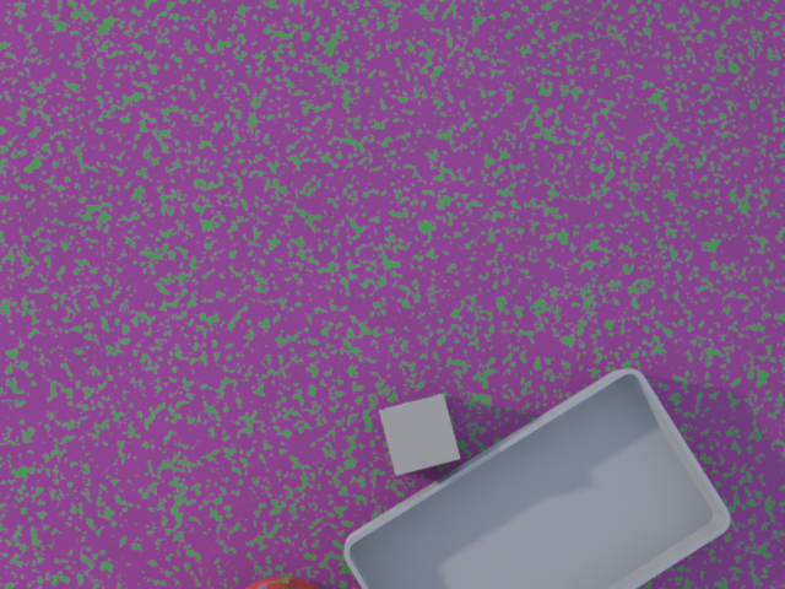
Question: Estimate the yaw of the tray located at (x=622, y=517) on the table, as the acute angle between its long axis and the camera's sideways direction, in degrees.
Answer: 31°

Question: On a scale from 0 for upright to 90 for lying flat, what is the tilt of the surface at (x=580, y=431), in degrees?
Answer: 90°

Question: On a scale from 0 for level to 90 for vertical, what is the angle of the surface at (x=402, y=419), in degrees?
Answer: 0°

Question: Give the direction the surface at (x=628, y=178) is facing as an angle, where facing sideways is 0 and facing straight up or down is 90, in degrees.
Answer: 90°

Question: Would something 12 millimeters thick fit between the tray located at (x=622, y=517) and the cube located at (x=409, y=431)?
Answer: no

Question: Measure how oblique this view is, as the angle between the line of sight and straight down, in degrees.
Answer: 6°

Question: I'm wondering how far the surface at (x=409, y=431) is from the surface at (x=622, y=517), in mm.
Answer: 127 millimeters

